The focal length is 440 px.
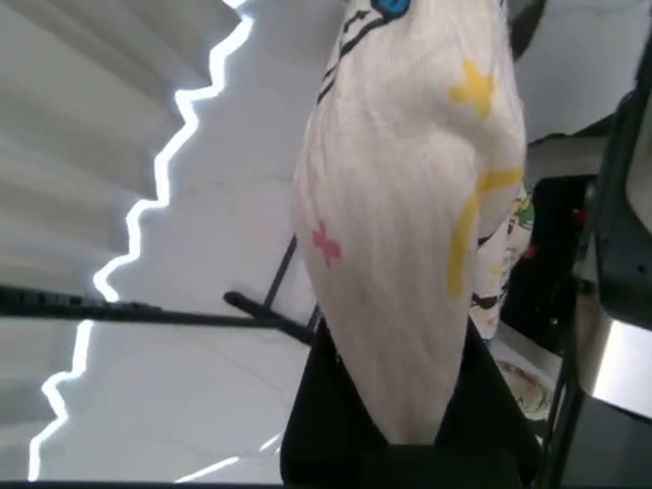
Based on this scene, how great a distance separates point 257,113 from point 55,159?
55.2 cm

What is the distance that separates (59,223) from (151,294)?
1.025 ft

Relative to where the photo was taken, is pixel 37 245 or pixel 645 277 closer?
pixel 645 277

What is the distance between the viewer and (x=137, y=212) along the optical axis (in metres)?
1.37

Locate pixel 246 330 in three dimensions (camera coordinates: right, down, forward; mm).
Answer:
(-216, 237, 1225)

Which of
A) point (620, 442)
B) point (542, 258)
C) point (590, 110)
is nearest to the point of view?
point (620, 442)

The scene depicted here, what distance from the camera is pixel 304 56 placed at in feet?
4.39

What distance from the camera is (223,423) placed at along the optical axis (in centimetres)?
118.8

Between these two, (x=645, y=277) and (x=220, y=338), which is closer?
(x=645, y=277)

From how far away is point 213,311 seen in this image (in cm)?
126.8

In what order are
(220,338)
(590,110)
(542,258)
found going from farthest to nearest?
(220,338)
(590,110)
(542,258)

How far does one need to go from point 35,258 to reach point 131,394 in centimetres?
45.1

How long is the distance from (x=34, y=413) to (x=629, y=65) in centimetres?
184.0

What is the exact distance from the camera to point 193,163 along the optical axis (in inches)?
54.43

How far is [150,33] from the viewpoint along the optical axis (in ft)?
3.84

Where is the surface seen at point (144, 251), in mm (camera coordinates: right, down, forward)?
(-552, 23, 1376)

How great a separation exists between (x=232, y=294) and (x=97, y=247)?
433mm

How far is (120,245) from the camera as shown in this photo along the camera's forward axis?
1370 millimetres

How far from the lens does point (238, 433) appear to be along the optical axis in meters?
1.17

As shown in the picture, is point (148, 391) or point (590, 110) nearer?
point (590, 110)

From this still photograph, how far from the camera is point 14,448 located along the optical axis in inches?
49.99

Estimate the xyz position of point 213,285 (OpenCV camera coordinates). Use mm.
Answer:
(-319, 119, 1286)

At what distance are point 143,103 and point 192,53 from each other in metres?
0.21
